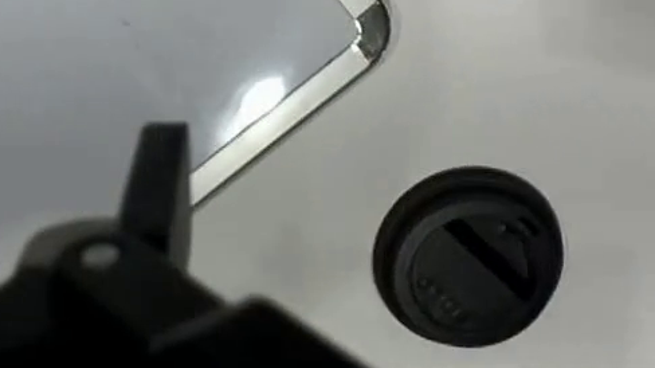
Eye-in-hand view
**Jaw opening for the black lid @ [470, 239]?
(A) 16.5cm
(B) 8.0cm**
B

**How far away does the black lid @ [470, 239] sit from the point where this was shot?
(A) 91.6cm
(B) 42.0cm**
B

